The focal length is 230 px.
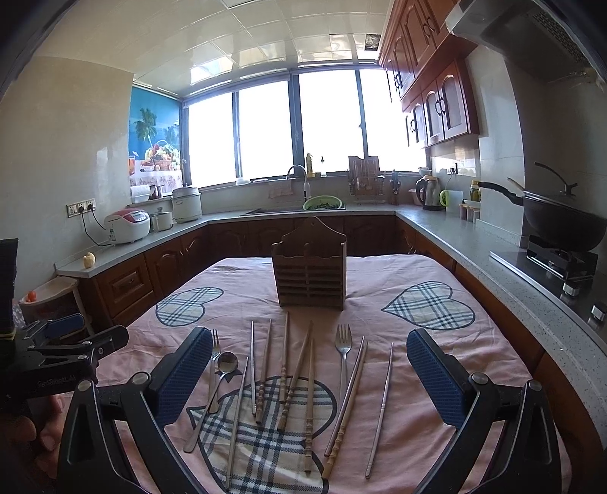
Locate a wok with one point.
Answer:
[562,217]

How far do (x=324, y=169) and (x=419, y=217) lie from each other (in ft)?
3.90

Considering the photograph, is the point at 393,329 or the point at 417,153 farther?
the point at 417,153

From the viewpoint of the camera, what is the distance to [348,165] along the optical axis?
191.2 cm

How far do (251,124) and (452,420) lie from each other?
7.960 feet

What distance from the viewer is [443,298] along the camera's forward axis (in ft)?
1.37

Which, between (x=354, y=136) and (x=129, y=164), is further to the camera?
(x=354, y=136)

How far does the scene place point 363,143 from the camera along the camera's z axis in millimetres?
1935

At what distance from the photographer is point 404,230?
4.009 ft

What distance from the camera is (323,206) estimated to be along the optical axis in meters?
1.73

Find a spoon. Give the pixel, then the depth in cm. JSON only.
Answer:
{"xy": [227, 363], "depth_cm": 30.9}

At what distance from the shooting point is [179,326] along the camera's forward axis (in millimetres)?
396

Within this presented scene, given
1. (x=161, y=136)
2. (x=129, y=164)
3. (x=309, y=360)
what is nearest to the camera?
(x=309, y=360)

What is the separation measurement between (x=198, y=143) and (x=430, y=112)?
84.81 inches

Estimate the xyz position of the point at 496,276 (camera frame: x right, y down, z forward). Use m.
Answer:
(0.405, 0.035, 0.381)

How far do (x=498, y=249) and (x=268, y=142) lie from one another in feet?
6.77

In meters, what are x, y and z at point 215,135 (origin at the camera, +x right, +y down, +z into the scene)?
(-0.938, -1.274, 2.004)

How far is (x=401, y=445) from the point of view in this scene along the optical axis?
16.7 centimetres

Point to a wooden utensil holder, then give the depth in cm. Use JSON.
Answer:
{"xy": [310, 272], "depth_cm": 43.4}

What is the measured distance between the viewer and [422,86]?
102.9 cm
